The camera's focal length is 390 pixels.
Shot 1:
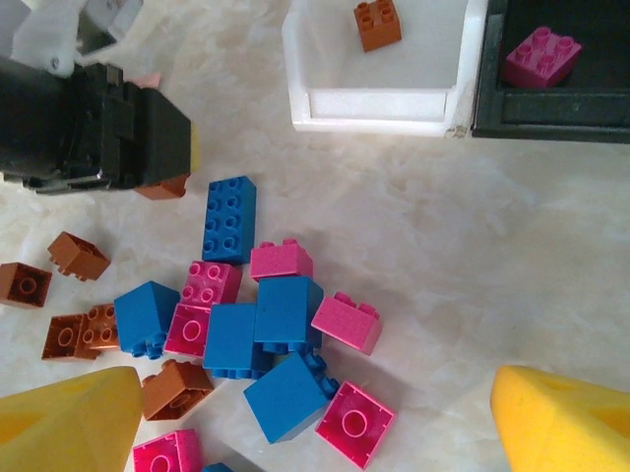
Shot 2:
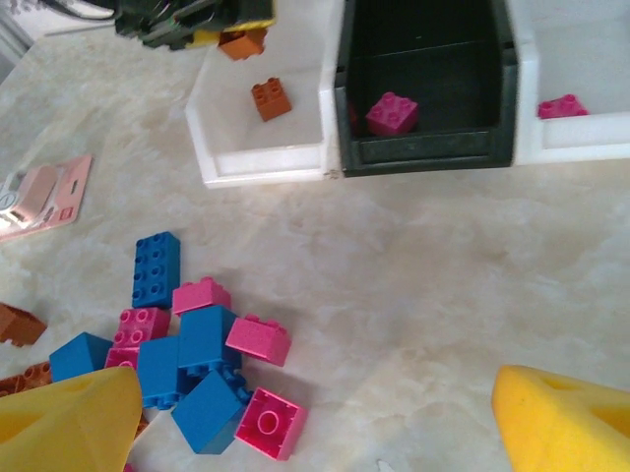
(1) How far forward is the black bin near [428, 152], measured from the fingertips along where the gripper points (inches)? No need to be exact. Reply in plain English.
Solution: 8 inches or so.
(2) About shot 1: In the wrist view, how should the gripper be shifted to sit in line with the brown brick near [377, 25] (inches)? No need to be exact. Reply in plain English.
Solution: Go 2 inches to the right and 4 inches up.
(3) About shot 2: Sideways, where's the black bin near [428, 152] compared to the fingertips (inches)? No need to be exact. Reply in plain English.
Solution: Looks like 3 inches to the right.
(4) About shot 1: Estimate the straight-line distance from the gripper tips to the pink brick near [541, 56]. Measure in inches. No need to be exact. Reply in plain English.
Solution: Roughly 10 inches.
